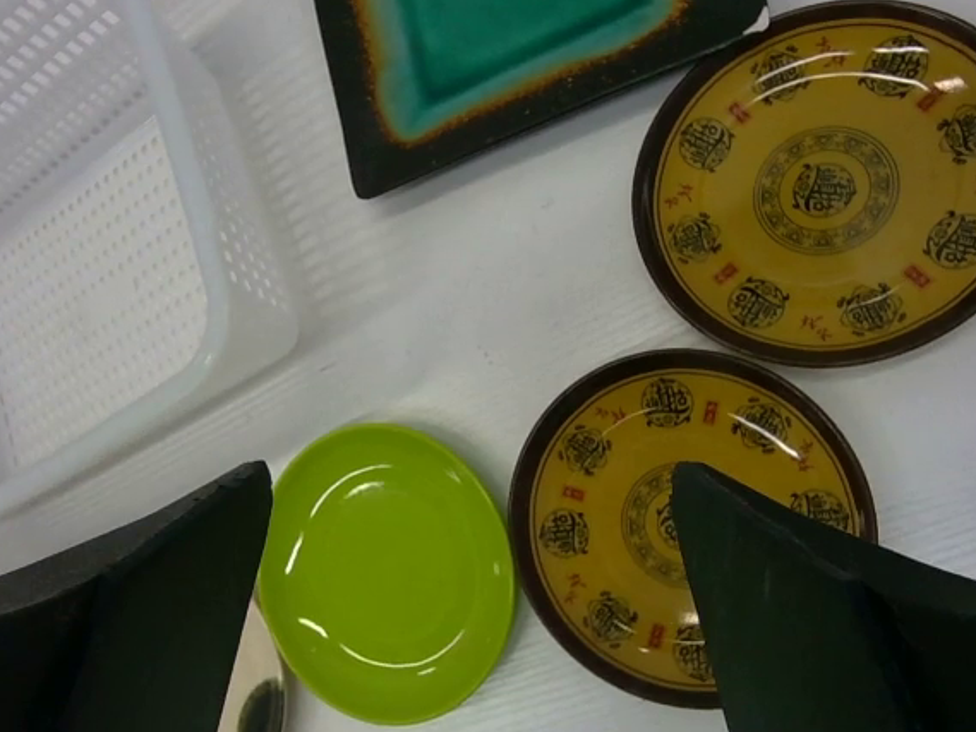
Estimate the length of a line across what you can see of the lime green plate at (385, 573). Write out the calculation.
Real size ≈ 15.3 cm
Edge pixels: (362, 719), (418, 430)
Size in the image = √((418 - 362)² + (719 - 430)²) = 294 px
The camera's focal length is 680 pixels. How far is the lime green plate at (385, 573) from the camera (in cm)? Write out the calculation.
Distance from the camera = focal length × real size / size in the image = 680 × 15.3 / 294 = 35.4 cm
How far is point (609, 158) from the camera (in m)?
0.32
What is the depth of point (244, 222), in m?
0.35
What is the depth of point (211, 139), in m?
0.36
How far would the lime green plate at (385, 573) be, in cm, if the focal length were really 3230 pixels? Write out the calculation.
Distance from the camera = focal length × real size / size in the image = 3230 × 15.3 / 294 = 168.1 cm
